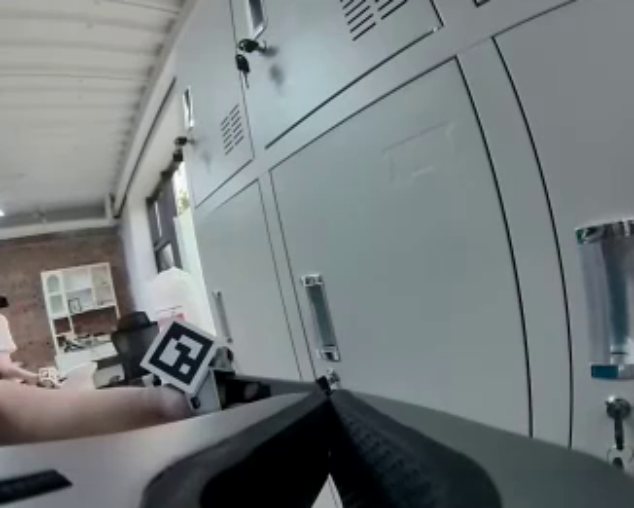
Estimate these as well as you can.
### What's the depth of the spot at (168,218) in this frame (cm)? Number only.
327.8

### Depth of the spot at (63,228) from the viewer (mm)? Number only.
3566

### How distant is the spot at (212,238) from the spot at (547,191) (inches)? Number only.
20.5

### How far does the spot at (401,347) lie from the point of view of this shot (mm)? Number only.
268

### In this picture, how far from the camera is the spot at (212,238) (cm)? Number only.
54.4

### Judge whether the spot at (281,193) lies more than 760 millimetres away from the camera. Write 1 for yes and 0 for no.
0

